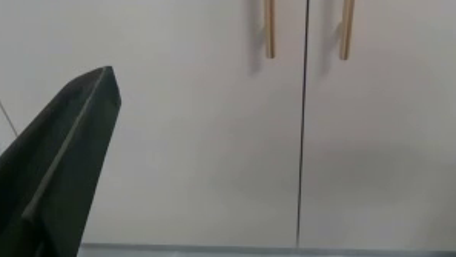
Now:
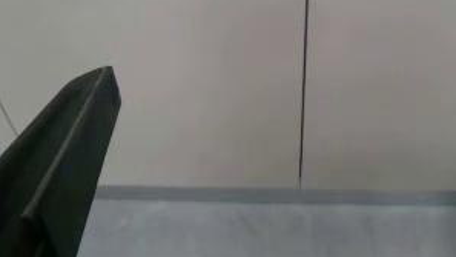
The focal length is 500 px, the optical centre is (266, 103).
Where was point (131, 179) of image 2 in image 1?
[150, 239]
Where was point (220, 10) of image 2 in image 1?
[231, 120]
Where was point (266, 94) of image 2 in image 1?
[268, 178]
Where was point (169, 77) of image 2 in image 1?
[187, 166]
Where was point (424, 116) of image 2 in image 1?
[402, 195]
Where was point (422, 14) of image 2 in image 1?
[398, 125]
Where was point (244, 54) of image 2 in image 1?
[251, 150]
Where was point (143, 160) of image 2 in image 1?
[162, 225]
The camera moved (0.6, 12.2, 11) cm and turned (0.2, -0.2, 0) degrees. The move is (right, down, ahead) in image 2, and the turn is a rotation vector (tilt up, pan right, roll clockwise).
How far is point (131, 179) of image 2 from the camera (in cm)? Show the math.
Same point in image 1: (150, 239)
Lens distortion: small
Without the rotation = (150, 239) rotated by (-0.2, 0.2, 0) degrees = (152, 241)
Shift in y = 241 - 179 = 62 px
Pixels from centre = 241 - 103 = 138 px
Depth = (focal length × move down - pixels from centre × move ahead) / shift = (500 × 12.2 - 138 × 11) / 62 = (6100 - 1518) / 62 = 4582 / 62 = 73.9 cm
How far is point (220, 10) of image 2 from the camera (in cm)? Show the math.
Same point in image 1: (231, 120)
Lens distortion: small
Without the rotation = (231, 120) rotated by (-0.2, 0.2, 0) degrees = (233, 122)
Shift in y = 122 - 10 = 112 px
Pixels from centre = 122 - 103 = 19 px
Depth = (focal length × move down - pixels from centre × move ahead) / shift = (500 × 12.2 - 19 × 11) / 112 = (6100 - 209) / 112 = 5891 / 112 = 52.6 cm
